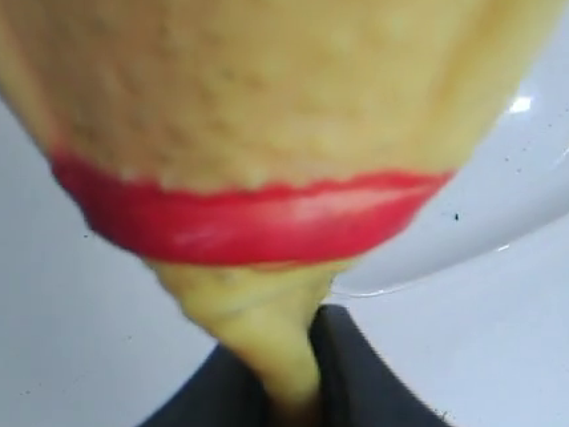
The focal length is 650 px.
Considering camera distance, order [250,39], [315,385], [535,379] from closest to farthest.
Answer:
[250,39] < [315,385] < [535,379]

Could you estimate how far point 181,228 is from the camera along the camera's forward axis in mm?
75

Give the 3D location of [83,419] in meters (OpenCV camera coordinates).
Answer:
(-0.090, 0.092, 0.295)

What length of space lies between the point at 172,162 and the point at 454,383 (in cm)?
25.9

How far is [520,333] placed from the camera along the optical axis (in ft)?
1.009

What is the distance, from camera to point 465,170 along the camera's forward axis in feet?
1.070

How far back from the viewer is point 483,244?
31.7 centimetres

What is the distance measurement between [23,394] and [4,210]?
0.287 ft

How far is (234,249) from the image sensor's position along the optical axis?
7.5 centimetres

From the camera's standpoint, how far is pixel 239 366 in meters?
0.092

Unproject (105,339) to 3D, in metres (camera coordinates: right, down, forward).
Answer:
(-0.082, 0.058, 0.304)

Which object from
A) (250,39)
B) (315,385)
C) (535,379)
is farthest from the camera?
(535,379)

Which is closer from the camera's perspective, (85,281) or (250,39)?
(250,39)

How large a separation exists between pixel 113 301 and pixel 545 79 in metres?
0.243

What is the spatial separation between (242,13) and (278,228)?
2.4 centimetres

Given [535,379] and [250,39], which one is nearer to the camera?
[250,39]

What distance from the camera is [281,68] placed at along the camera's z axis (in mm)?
67

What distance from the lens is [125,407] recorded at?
0.296 metres

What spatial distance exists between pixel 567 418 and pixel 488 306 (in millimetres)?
58

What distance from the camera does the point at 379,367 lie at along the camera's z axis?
0.306ft

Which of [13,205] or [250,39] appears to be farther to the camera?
[13,205]

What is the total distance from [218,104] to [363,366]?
44 mm

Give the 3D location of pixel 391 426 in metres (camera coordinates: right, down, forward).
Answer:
(0.012, 0.024, 0.076)
